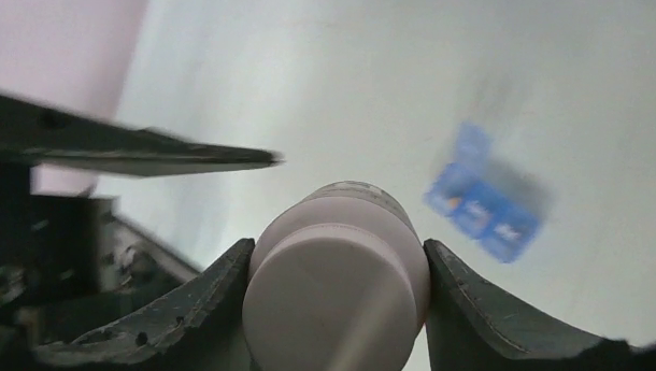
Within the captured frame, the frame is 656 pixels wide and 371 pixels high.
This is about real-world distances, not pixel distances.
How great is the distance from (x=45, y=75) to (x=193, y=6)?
0.800ft

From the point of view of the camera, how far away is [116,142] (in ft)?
0.563

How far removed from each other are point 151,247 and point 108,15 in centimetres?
37.3

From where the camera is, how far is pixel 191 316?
8.6 centimetres

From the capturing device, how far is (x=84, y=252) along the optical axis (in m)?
0.203

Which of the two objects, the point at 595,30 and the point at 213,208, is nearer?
the point at 595,30

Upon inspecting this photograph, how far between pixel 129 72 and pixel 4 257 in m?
0.610

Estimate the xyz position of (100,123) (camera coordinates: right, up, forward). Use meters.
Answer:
(-0.083, 0.023, 0.172)

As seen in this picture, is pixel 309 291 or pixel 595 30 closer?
pixel 309 291

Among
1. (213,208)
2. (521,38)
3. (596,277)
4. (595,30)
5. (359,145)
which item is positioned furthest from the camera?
(213,208)

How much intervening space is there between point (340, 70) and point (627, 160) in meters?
0.272

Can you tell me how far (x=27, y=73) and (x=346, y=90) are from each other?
491 mm

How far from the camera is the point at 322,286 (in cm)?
10.4

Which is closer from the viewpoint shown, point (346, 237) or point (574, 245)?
point (346, 237)

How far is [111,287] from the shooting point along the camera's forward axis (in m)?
0.209

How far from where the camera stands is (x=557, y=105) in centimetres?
34.5

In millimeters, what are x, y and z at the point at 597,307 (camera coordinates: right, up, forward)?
(187, -84, 310)

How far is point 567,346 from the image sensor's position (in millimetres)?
64

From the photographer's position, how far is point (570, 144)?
1.101 ft

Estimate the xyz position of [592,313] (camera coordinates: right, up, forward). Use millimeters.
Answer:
(184, -89, 312)

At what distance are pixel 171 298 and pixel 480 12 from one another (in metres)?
0.378

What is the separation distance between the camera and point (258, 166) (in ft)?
0.643

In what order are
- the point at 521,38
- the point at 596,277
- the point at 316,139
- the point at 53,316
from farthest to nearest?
the point at 316,139, the point at 521,38, the point at 596,277, the point at 53,316
